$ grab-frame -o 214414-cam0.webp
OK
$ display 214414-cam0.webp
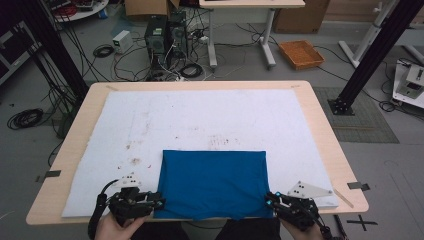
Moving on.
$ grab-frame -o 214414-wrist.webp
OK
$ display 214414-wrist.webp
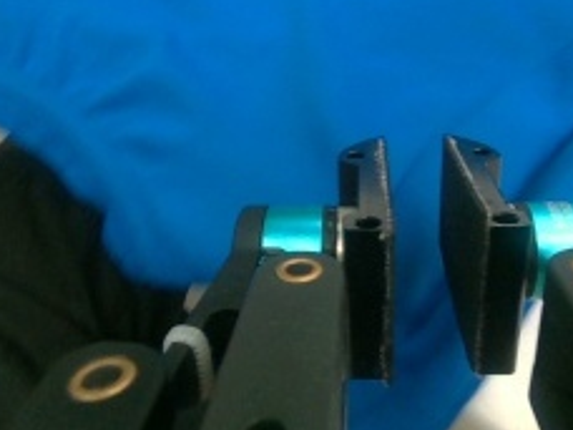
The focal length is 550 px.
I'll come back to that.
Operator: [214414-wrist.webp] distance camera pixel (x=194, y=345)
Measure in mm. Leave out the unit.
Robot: 66
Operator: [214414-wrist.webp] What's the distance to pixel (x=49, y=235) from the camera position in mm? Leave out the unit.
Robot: 373
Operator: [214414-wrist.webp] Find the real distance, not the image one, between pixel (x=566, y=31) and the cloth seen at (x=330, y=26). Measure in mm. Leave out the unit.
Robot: 82
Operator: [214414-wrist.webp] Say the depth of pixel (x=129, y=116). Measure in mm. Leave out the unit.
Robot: 209
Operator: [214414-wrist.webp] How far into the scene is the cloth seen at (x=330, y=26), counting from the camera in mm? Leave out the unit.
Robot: 194
